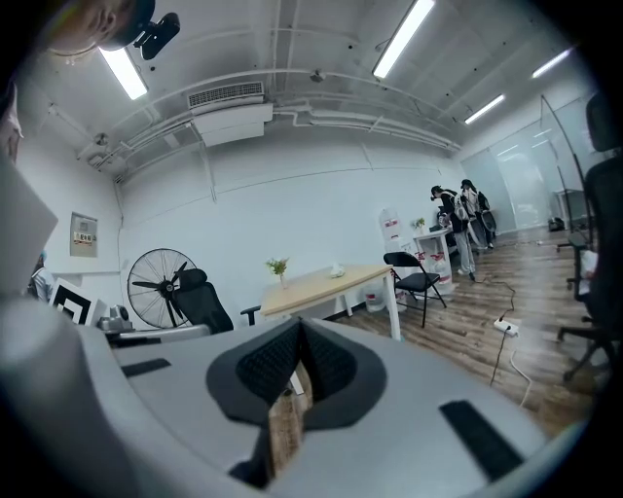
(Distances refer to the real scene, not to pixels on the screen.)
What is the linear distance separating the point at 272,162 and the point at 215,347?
91.56 inches

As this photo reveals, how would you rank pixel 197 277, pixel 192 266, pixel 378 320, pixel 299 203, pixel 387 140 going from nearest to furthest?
pixel 197 277
pixel 192 266
pixel 378 320
pixel 299 203
pixel 387 140

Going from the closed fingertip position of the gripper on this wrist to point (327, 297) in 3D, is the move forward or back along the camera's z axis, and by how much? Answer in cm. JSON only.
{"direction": "forward", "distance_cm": 78.3}

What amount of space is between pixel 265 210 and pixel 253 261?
673mm

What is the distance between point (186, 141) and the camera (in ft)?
5.164

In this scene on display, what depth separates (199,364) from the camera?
4.8 cm

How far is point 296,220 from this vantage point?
75.75 inches

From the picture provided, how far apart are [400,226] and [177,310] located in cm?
280.3

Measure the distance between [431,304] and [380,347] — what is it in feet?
6.702

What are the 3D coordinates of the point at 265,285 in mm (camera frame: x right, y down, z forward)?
(-516, 469, 1781)

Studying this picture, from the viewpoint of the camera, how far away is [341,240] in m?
2.013

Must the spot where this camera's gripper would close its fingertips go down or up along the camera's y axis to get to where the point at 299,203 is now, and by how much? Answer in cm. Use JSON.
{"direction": "up", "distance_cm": 65.7}

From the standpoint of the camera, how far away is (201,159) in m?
1.721

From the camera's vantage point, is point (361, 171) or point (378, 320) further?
point (361, 171)

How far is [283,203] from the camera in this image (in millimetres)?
1913

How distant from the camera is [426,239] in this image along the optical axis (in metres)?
2.314

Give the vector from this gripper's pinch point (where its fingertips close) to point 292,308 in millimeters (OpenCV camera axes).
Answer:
(-76, 311, 735)

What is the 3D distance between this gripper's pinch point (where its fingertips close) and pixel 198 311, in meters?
1.430

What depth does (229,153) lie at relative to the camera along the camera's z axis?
184.3cm

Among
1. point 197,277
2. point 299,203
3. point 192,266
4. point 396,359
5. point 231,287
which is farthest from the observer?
point 299,203

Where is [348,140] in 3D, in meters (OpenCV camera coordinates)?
(0.737, -1.912, 2.223)

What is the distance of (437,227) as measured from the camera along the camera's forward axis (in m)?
2.158

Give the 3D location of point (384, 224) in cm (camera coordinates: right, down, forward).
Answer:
(117.7, -36.4, 207.0)

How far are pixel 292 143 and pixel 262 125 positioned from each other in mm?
582

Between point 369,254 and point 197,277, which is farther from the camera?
point 369,254

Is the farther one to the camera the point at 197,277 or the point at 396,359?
the point at 197,277

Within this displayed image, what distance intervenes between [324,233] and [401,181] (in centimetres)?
191.0
